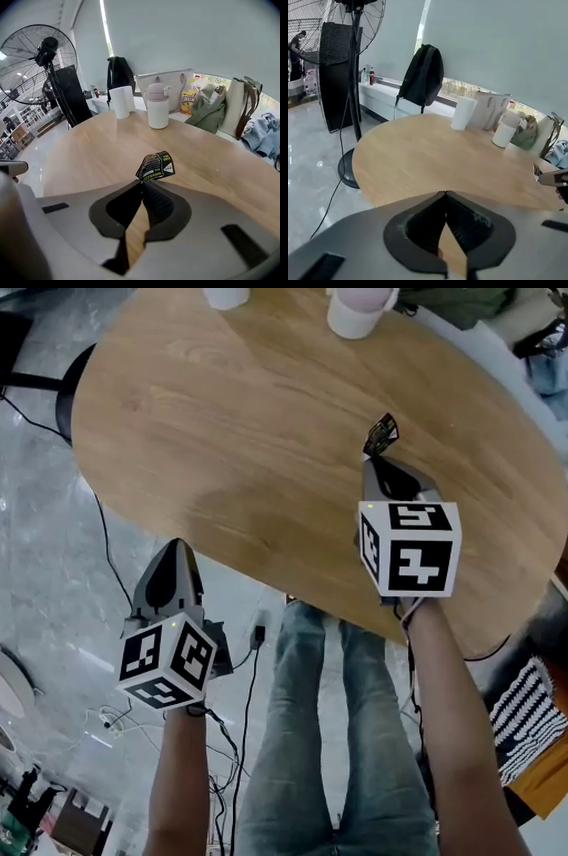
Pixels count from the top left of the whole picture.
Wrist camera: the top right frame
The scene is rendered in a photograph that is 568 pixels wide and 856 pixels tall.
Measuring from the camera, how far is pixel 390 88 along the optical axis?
1223 mm

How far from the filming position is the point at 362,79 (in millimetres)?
1355

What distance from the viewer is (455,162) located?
0.272 meters

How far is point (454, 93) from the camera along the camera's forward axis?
2.783 feet

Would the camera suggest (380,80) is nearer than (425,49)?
No

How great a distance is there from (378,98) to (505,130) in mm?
1232

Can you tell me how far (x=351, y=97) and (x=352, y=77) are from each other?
103 mm

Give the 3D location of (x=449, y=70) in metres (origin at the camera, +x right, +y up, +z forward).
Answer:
(0.164, 0.572, 0.783)

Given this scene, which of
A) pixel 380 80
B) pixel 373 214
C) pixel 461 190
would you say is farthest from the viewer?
pixel 380 80

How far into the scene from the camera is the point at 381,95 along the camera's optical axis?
1.092m

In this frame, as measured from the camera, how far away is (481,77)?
26.02 inches

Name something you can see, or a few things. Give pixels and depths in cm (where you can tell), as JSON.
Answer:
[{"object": "standing fan", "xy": [352, 1]}, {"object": "black backpack", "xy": [424, 76], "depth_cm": 70.1}]

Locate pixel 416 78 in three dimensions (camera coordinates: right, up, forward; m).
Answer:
(-0.094, 0.467, 0.773)

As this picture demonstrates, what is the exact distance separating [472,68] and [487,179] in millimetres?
793

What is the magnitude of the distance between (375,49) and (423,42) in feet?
2.677

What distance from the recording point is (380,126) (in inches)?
14.50

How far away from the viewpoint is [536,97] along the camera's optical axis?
1.565ft

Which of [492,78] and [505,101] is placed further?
[492,78]
